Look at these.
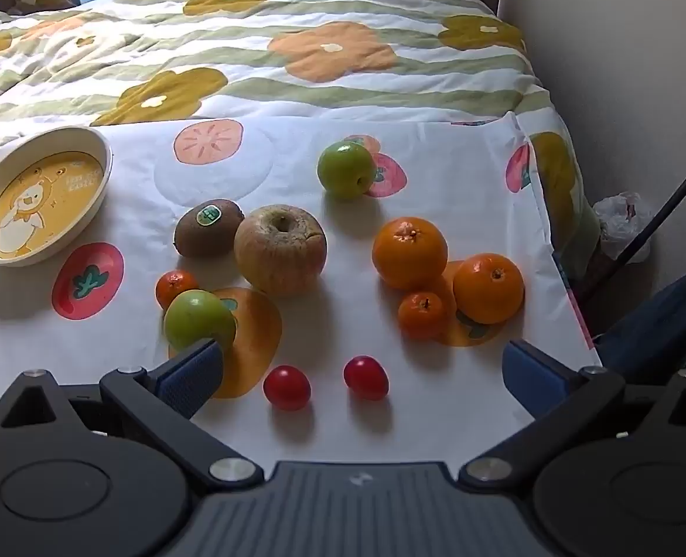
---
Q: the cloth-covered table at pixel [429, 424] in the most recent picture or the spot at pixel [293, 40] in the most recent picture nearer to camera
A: cloth-covered table at pixel [429, 424] in the most recent picture
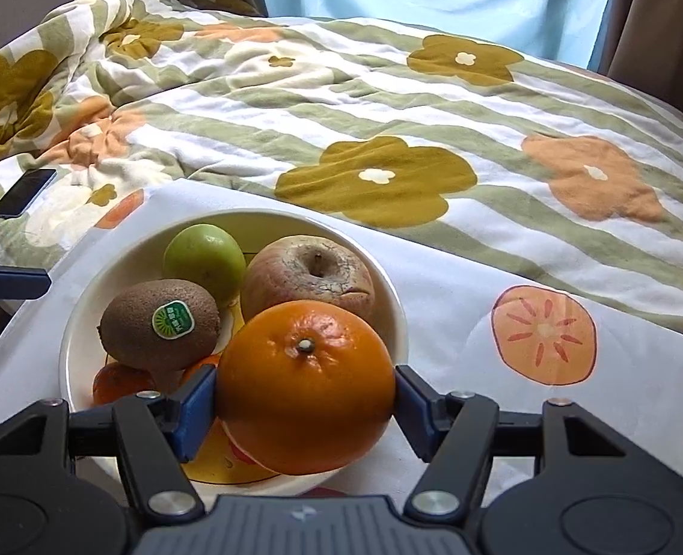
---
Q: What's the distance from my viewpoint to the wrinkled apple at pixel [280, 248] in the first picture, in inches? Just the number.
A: 12.2
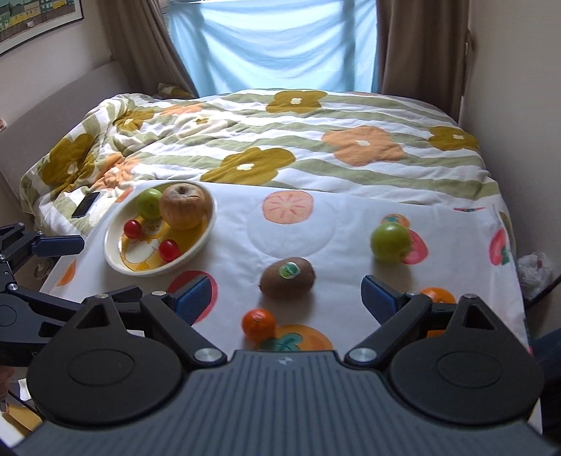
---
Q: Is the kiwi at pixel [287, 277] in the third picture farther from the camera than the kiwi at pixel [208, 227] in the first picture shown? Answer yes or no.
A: No
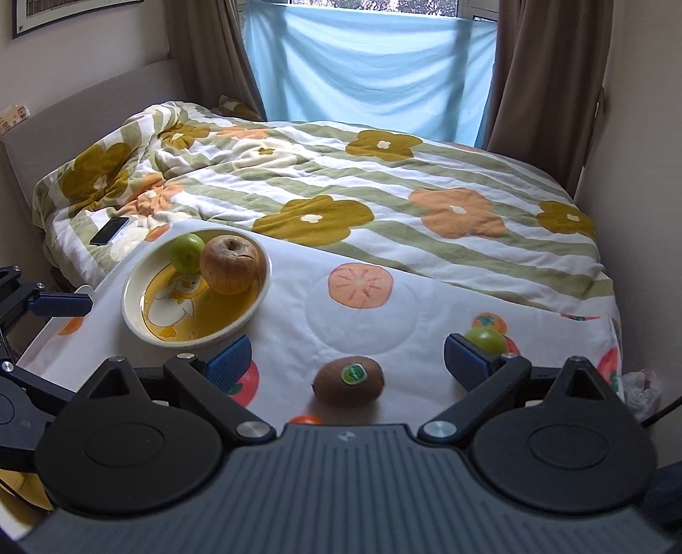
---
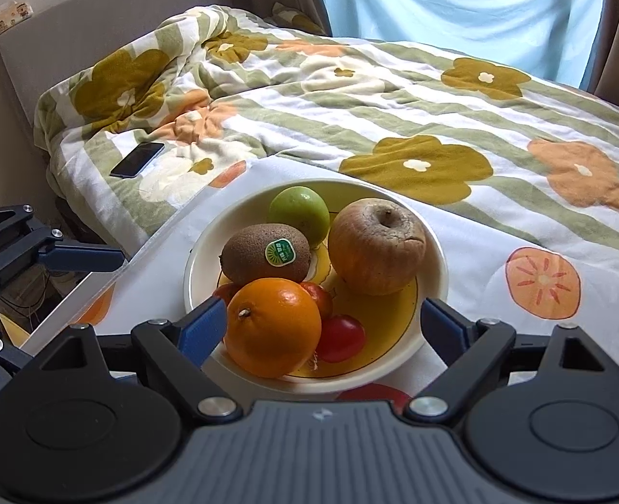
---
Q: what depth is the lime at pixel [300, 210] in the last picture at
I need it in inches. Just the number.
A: 11.2
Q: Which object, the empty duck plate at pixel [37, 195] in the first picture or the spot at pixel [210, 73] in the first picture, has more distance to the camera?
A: spot at pixel [210, 73] in the first picture
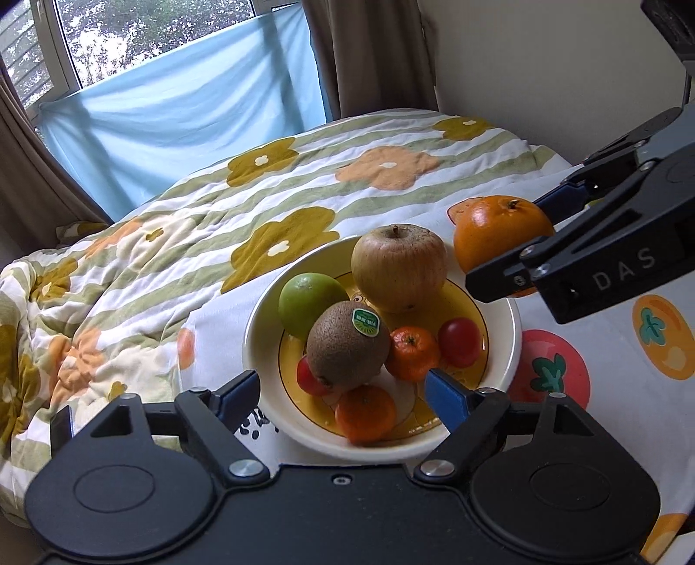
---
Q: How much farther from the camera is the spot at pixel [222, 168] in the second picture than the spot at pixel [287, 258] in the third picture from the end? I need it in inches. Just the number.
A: 10.8
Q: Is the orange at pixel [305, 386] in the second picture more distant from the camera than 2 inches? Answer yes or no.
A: Yes
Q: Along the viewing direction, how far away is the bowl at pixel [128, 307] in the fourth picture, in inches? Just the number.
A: 12.5
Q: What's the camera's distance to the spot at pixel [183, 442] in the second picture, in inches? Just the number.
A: 3.6
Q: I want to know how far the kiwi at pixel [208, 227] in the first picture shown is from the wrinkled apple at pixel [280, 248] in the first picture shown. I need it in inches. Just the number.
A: 3.2
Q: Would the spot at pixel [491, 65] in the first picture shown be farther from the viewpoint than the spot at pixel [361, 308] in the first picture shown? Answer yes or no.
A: Yes
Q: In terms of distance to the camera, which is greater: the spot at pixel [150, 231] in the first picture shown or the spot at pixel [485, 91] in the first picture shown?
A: spot at pixel [485, 91] in the first picture shown
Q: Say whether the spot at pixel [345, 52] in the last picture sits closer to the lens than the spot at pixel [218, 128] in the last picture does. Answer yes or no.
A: Yes
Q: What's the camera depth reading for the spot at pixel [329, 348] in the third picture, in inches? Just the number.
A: 10.3
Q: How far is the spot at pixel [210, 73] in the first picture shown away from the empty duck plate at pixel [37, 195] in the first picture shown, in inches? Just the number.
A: 21.5
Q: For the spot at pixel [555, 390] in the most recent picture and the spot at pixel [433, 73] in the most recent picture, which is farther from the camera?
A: spot at pixel [433, 73] in the most recent picture
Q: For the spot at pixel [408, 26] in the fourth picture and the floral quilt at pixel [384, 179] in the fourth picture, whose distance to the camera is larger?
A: spot at pixel [408, 26] in the fourth picture
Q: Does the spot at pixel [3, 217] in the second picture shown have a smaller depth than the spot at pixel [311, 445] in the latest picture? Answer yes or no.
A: No
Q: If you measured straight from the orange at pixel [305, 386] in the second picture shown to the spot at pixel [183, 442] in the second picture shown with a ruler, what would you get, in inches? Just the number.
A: 1.4
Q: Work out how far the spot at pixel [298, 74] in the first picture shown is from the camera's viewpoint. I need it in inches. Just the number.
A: 32.5
